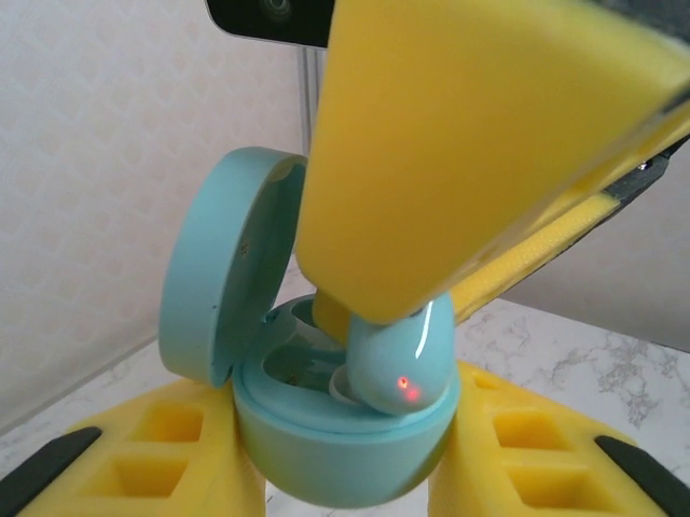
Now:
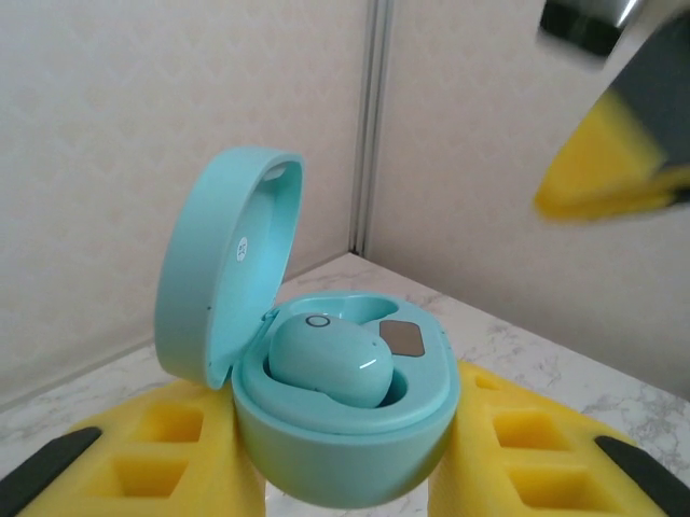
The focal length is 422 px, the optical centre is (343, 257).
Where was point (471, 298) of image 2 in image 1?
hidden
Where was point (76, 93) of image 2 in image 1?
out of view
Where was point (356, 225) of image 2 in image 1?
hidden
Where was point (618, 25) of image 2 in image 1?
moved
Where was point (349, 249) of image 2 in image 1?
hidden
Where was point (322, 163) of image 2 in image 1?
hidden
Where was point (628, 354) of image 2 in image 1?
[591, 306]
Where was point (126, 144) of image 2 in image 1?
[49, 161]
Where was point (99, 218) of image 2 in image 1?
[32, 243]
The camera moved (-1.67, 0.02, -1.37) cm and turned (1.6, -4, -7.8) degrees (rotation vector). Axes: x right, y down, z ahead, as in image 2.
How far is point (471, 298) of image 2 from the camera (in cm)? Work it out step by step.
In image 1: hidden, so can't triangulate
Estimated depth ≈ 83.2 cm
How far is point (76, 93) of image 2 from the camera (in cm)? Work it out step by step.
In image 1: out of view, so can't triangulate
Estimated depth ≈ 44.8 cm
